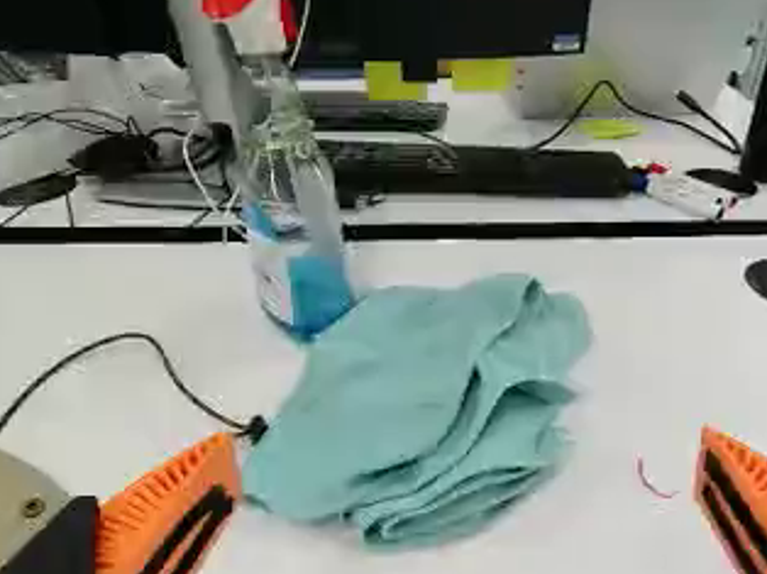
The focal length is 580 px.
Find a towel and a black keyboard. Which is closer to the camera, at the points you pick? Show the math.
Towel: at (418, 428), depth ≈ 35.3 cm
Black keyboard: at (370, 167), depth ≈ 68.7 cm
Comparison: 35.3 < 68.7
Closer to the camera: towel
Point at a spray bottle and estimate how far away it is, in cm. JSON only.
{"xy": [287, 179], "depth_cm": 40.4}
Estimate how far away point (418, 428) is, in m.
0.353
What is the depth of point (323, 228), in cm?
43.0
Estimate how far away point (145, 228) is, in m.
0.628
